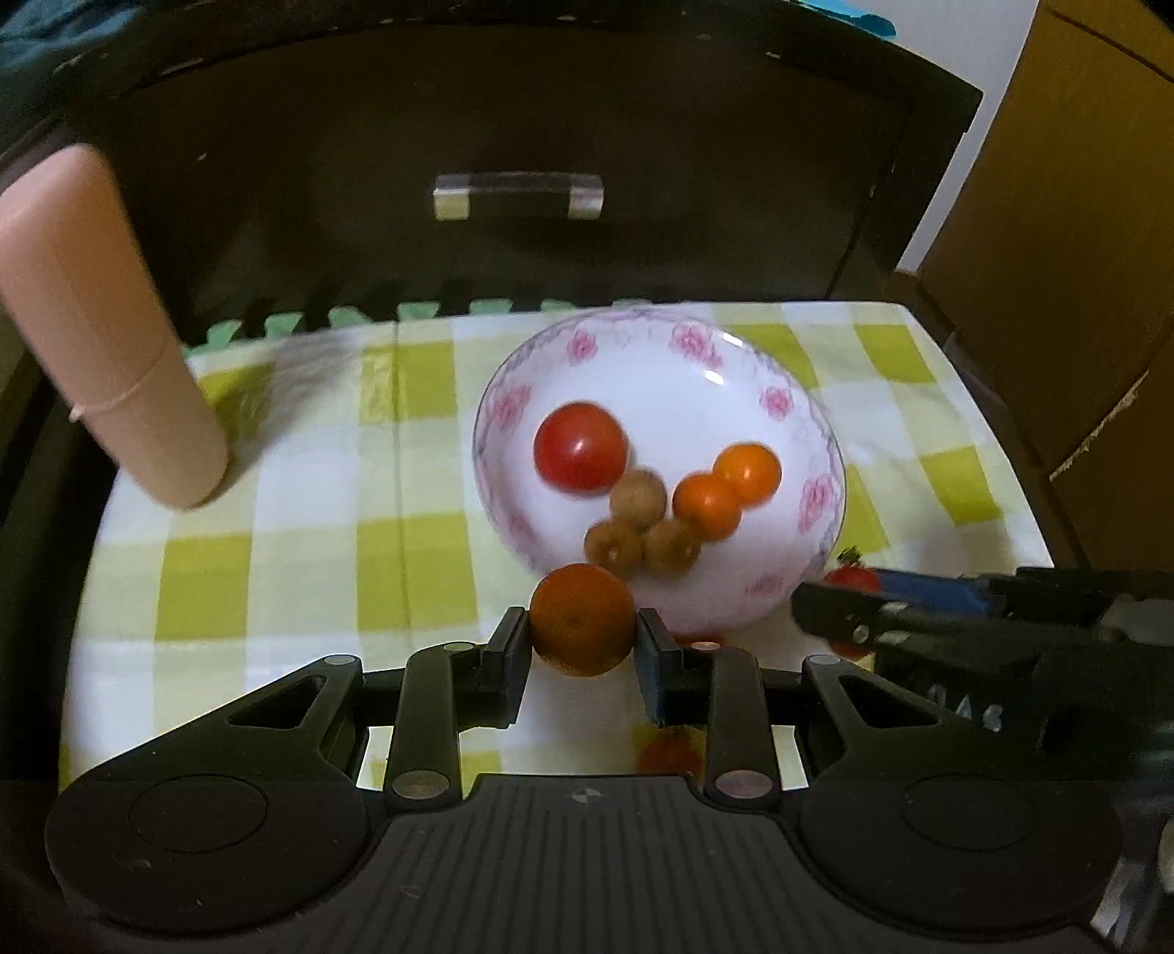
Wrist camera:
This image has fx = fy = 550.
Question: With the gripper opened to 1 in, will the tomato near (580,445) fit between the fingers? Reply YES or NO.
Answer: NO

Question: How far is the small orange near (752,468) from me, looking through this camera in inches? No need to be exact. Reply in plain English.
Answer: Roughly 10 in from the viewpoint.

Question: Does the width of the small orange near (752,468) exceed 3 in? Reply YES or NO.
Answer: NO

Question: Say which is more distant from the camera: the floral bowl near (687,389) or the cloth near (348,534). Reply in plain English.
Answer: I think the floral bowl.

